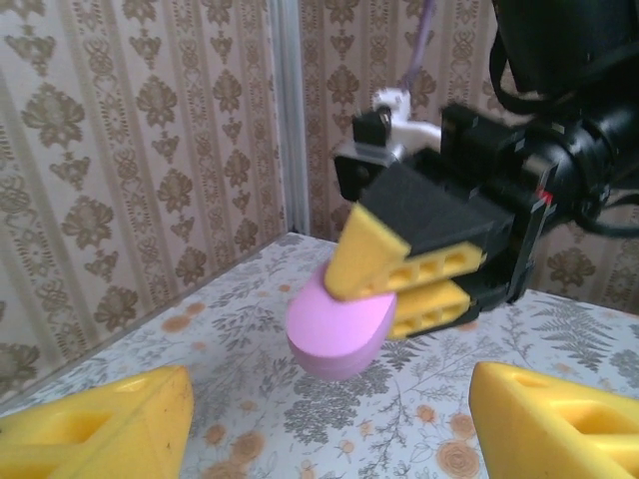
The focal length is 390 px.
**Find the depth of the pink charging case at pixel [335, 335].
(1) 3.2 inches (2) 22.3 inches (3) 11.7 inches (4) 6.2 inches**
4

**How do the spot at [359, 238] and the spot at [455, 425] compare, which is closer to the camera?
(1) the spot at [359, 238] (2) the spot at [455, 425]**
1

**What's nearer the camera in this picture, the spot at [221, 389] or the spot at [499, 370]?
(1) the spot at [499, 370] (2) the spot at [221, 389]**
1

